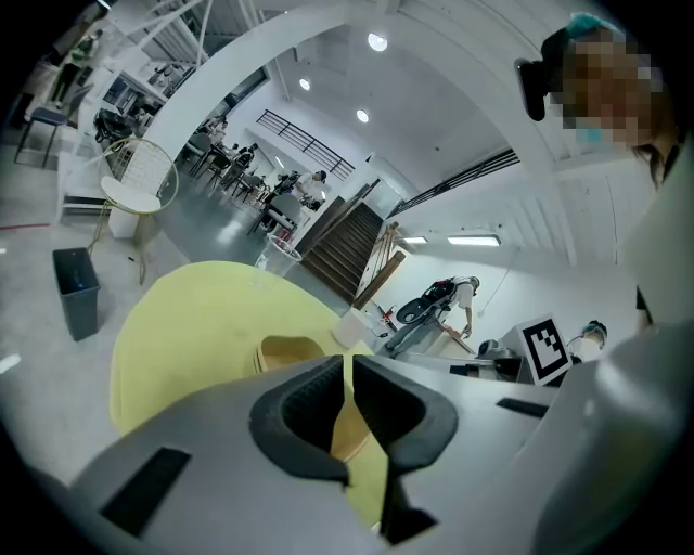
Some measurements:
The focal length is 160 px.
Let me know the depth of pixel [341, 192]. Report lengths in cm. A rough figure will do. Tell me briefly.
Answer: I'd say 240 cm.
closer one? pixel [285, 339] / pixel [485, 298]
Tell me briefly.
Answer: Pixel [285, 339], it seems.
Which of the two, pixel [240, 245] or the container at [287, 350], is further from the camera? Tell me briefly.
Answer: That's pixel [240, 245].
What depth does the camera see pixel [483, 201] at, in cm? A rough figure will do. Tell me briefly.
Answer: Maybe 175 cm.
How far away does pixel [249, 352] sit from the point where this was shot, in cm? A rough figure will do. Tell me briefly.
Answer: Approximately 22 cm.
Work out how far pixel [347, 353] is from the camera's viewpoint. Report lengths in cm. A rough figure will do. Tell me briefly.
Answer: 41 cm.
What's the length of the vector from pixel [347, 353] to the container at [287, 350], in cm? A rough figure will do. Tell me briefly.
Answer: They're about 23 cm apart.
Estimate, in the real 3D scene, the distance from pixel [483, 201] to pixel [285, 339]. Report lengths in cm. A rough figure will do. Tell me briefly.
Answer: 276 cm or so.
